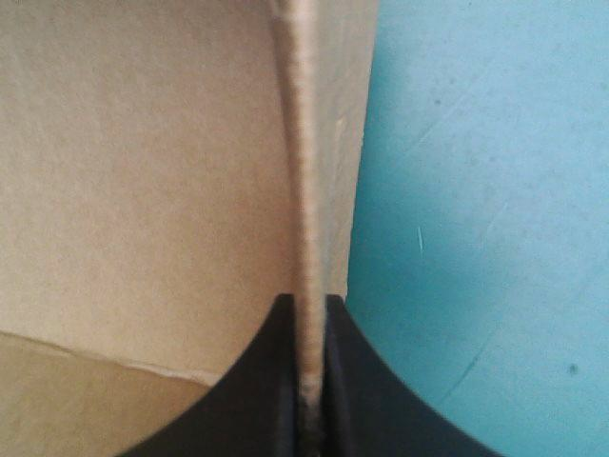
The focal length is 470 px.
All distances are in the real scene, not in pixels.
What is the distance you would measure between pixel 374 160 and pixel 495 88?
52 millimetres

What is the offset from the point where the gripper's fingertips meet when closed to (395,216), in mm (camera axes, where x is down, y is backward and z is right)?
(-28, -69, 36)

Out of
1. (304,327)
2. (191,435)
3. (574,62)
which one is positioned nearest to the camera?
(191,435)

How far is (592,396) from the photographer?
0.179 meters

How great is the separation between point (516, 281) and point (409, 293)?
0.040 m

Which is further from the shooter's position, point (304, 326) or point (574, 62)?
point (574, 62)

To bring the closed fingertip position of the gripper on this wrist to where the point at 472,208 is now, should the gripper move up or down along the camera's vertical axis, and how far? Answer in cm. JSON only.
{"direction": "up", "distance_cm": 3.1}

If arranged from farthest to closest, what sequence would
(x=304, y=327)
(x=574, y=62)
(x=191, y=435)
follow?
(x=574, y=62), (x=304, y=327), (x=191, y=435)

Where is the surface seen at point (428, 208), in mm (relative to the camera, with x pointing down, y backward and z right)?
(1, -188, 50)

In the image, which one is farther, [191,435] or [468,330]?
[468,330]

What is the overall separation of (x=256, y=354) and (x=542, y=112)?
146 millimetres

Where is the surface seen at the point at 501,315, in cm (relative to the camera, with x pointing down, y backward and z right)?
(4.3, -18.5, 7.7)

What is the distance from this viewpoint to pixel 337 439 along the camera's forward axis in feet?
0.206

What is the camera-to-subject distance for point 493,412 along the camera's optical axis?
187 millimetres

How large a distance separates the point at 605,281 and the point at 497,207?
4.7 centimetres

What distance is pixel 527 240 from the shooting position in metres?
0.181

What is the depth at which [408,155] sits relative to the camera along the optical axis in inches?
7.41

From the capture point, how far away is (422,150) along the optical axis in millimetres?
187

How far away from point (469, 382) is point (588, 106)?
11.4cm

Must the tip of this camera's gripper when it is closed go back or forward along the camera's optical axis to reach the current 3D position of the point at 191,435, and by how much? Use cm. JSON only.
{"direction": "back", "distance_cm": 5.9}

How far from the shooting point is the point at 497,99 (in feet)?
0.589

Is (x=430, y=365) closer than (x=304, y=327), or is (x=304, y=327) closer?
(x=304, y=327)

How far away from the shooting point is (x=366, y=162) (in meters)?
0.190

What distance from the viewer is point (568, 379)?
18.1 centimetres

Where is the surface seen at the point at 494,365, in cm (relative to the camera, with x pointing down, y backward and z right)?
(6.2, -18.6, 7.5)

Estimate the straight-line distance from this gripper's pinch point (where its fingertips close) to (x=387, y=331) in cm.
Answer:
8.2

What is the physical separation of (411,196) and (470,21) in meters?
0.068
